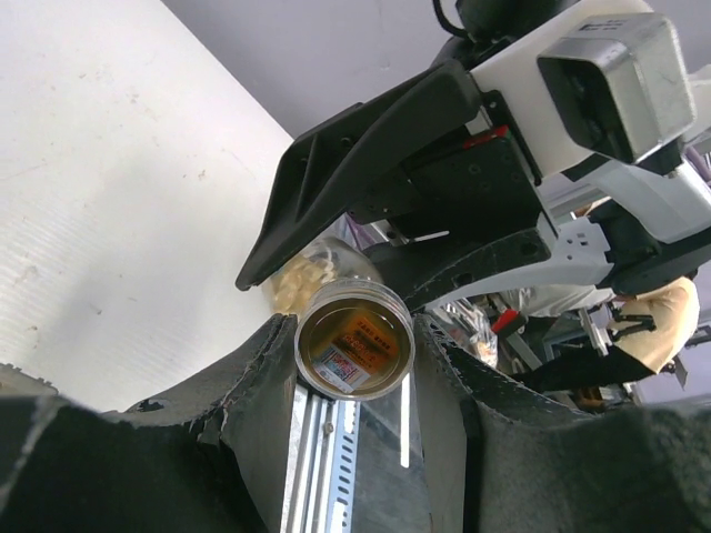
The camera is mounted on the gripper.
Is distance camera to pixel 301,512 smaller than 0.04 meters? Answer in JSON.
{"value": false}
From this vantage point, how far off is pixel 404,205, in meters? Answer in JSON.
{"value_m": 0.223}
